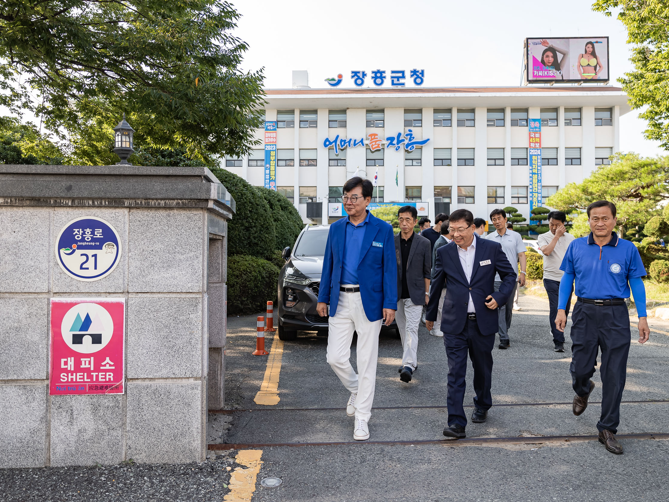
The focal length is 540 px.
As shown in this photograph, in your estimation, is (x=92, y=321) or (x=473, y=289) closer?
(x=92, y=321)

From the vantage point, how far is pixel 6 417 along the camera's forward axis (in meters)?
3.49

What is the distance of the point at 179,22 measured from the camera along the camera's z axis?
8.57 m

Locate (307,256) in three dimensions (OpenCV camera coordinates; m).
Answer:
(-0.43, 0.08, 8.49)

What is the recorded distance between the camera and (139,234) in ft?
11.7

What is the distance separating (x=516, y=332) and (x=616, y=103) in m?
40.2

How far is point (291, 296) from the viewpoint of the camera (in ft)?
25.5

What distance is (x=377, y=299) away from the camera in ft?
13.5

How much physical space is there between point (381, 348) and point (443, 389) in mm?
2319

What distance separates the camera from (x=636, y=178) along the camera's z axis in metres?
17.1

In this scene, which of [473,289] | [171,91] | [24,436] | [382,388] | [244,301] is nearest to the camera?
[24,436]

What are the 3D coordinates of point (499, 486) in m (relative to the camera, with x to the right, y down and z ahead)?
(0.99, 1.41, 3.23)

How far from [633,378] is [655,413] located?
1347mm

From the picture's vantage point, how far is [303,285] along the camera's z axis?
302 inches

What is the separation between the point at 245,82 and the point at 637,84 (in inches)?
322

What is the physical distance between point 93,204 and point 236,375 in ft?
10.2

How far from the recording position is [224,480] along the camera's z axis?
3335mm

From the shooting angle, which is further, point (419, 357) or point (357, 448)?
point (419, 357)

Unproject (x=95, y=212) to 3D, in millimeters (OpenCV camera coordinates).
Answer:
(-1545, -251, 3538)

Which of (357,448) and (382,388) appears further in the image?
(382,388)

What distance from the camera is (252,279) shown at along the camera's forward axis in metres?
11.3

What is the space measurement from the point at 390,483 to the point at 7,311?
2.63 meters

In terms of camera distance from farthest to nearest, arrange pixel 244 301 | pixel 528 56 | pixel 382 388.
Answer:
pixel 528 56
pixel 244 301
pixel 382 388
